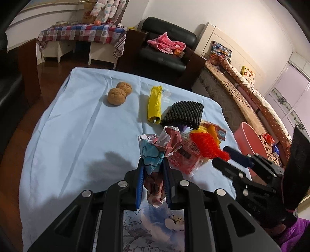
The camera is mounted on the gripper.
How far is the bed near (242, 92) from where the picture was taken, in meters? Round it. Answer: The bed near (242, 92) sits about 0.90 m away.
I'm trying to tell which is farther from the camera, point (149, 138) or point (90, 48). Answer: It would be point (90, 48).
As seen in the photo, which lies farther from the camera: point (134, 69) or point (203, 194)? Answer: Point (134, 69) sits farther back.
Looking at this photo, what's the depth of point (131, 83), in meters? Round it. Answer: Looks like 0.28 m.
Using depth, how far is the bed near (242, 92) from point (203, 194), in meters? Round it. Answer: 1.25 m or so.
